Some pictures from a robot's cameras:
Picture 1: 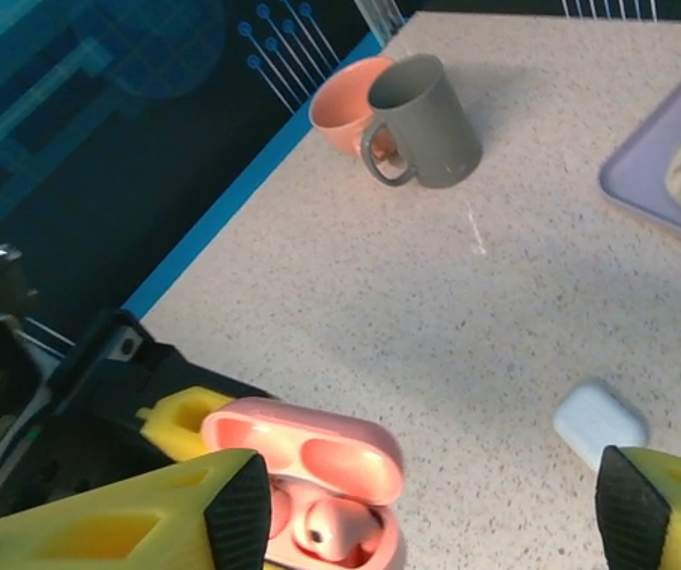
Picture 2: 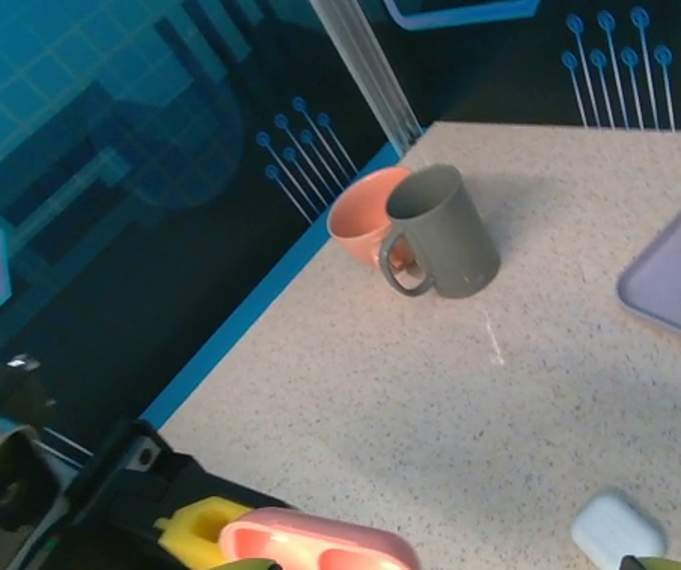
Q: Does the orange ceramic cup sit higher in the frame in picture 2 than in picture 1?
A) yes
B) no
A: B
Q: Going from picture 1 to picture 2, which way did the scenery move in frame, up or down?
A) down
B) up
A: A
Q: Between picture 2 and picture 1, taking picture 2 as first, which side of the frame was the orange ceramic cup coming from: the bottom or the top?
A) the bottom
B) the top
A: A
